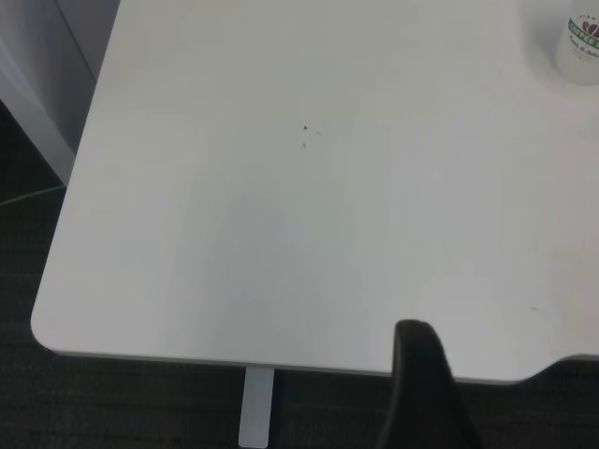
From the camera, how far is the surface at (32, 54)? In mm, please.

Around 568 millimeters

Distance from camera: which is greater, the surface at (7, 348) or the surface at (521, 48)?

The surface at (7, 348)

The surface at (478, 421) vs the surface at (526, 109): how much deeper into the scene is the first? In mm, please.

Around 587 millimeters

